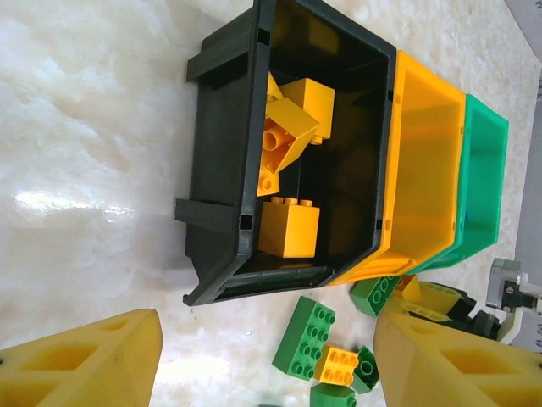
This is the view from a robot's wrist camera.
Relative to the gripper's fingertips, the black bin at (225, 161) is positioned 2.3 cm left, 1.4 cm up and 10.6 cm forward.
